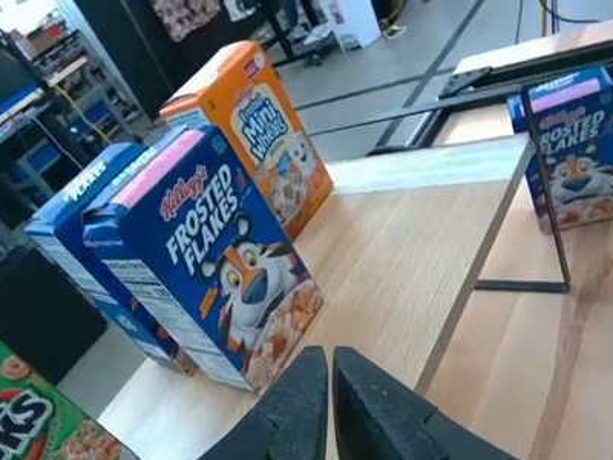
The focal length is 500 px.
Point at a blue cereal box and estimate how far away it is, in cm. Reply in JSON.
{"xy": [184, 235], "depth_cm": 22.0}
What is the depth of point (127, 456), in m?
0.26
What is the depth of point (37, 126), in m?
2.97
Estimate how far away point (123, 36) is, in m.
4.88
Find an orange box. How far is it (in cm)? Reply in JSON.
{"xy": [233, 98], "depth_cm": 31.8}
